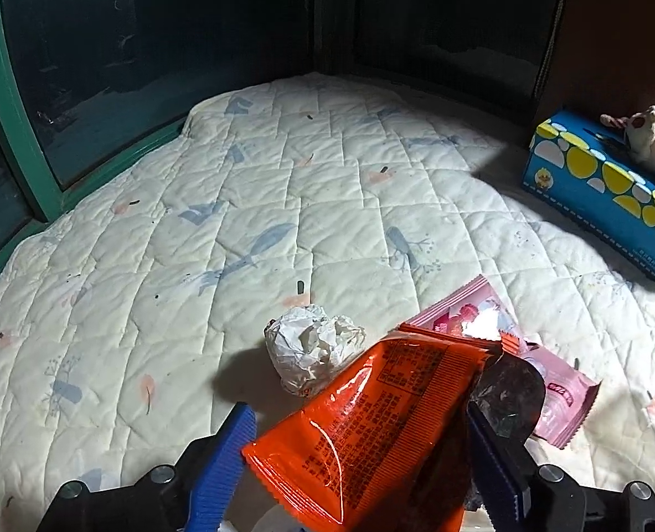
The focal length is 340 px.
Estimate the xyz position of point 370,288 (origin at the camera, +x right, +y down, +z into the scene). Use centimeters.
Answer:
(3.2, 1.6, 25.4)

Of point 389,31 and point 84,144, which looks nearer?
point 84,144

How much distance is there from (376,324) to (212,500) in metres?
0.175

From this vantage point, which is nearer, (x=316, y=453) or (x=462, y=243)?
(x=316, y=453)

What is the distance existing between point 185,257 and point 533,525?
0.983 ft

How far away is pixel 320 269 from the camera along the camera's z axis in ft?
0.880

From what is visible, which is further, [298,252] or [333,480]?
[298,252]

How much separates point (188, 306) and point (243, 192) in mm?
146

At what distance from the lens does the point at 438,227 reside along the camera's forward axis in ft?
0.981

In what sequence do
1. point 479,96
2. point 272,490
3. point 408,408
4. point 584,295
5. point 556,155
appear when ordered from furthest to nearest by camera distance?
point 479,96 → point 556,155 → point 584,295 → point 408,408 → point 272,490

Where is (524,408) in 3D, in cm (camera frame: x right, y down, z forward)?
(7.8, 5.4, 11.0)

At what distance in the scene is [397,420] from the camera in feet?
0.370

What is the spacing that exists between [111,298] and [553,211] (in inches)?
17.97

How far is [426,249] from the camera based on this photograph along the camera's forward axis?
28.0 centimetres

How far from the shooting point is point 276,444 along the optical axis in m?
0.109

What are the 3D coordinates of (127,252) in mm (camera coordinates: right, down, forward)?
(-198, -21, 297)

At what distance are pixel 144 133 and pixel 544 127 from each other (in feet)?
1.804

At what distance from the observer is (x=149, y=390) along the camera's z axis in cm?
20.1

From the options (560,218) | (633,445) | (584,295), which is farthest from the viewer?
(560,218)

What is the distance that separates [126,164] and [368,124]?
0.356 metres

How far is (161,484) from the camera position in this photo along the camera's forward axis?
63mm

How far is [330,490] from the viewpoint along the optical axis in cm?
9.7

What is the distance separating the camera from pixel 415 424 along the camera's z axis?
0.362ft
